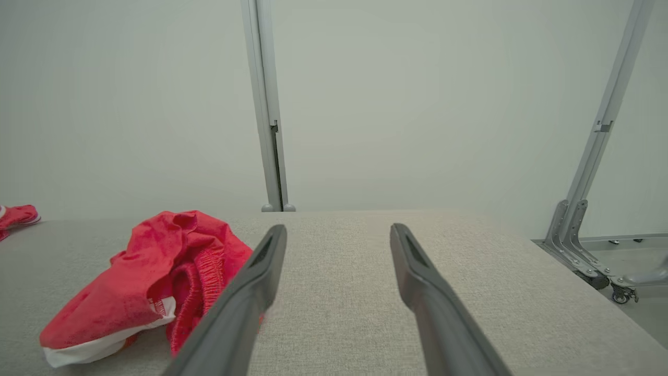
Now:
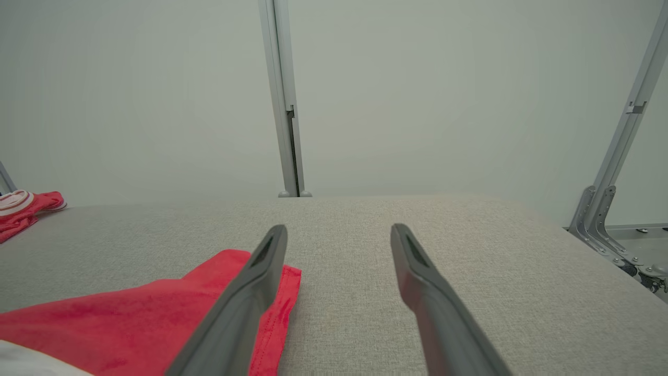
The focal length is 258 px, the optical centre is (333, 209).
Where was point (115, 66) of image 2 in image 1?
[97, 78]
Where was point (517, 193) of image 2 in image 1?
[494, 207]
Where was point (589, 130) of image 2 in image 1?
[560, 147]
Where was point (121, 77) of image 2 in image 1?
[103, 88]
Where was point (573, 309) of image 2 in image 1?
[538, 324]
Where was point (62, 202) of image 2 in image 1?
[36, 216]
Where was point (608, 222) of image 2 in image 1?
[582, 234]
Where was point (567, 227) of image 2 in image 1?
[542, 240]
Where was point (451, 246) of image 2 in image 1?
hidden
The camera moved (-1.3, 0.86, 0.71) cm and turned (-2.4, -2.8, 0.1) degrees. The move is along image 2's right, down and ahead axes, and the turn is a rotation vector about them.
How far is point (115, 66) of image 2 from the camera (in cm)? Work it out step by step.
In image 1: (97, 78)
Lens distortion: too large to triangulate
Depth: about 69.4 cm
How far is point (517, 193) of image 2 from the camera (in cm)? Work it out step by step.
In image 1: (494, 207)
Lens distortion: small
With the camera's turn undone = (494, 207) rotated by (2.4, 2.8, -0.1) degrees = (512, 196)
Parallax in x = 512 - 517 = -5 px, too small to triangulate
Depth: about 83.6 cm
